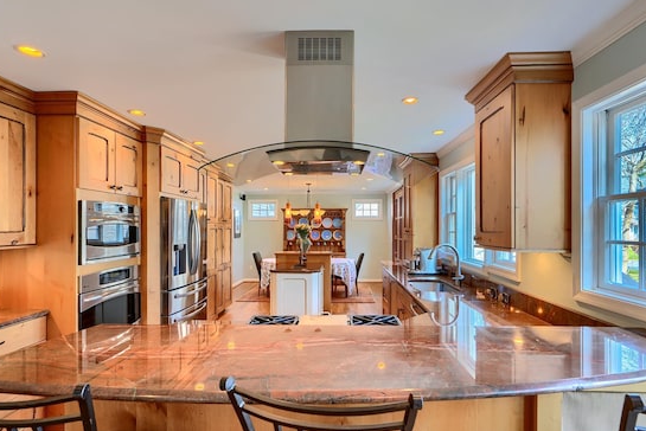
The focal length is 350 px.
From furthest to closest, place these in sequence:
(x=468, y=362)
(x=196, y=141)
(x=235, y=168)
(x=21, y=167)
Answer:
(x=196, y=141), (x=21, y=167), (x=235, y=168), (x=468, y=362)

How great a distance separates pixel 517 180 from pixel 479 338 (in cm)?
97

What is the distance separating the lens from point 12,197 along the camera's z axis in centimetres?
240

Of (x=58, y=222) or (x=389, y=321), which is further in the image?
(x=58, y=222)

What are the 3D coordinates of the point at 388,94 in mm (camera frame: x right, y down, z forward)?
(462, -854, 2480)

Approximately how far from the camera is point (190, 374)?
1070mm

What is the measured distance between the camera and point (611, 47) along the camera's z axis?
1.68 metres

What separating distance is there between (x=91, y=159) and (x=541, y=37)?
10.2 feet

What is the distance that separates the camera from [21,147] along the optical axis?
97.7 inches

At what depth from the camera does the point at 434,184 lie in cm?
464

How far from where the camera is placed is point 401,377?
1.05 metres

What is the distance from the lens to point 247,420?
858 millimetres

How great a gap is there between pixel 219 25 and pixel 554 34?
1.64 meters

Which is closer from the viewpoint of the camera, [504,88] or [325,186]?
[504,88]

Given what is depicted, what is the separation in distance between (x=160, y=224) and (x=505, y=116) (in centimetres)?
319

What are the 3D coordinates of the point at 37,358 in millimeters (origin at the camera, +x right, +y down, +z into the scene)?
(-1005, 504, 1226)

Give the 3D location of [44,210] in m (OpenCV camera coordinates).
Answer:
(-2.06, -0.04, 2.60)

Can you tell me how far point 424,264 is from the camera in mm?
4026

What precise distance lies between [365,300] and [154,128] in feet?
15.9

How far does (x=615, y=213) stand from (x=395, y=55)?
140 cm

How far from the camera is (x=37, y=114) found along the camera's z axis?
259cm

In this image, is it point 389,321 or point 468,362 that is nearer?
point 468,362

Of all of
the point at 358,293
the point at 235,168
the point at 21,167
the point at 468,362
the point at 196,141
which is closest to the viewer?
the point at 468,362
